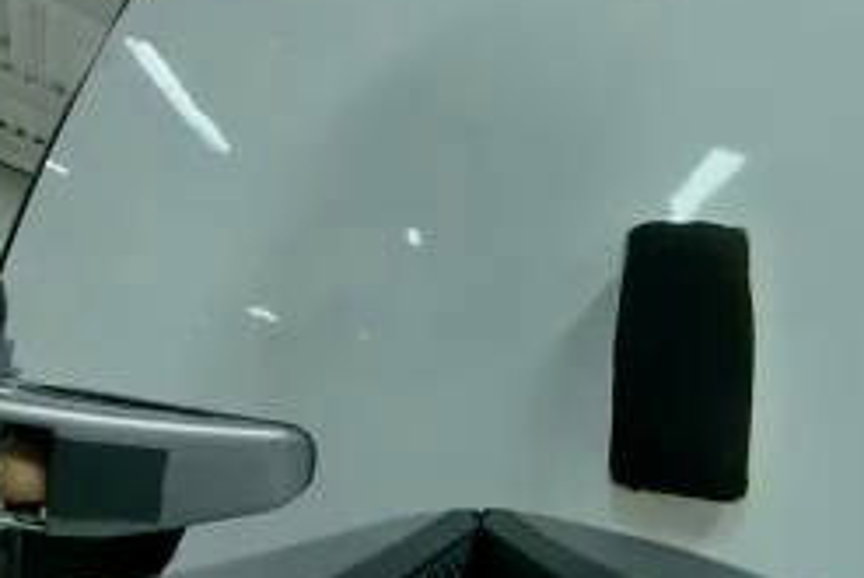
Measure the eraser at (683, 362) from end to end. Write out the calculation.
Real span ≈ 11.3 cm
Edge pixels: (679, 494), (688, 224)
Span in pixels = √((688 − 679)² + (494 − 224)²) = 270 px
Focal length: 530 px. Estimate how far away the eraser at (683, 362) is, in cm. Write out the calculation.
Distance from the camera = focal length × real span / span in pixels = 530 × 11.3 / 270 = 22.2 cm
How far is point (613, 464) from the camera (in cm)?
20.8
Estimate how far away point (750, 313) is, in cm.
20.7
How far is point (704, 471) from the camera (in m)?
0.193
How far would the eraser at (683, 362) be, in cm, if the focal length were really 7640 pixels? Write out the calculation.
Distance from the camera = focal length × real span / span in pixels = 7640 × 11.3 / 270 = 319.7 cm
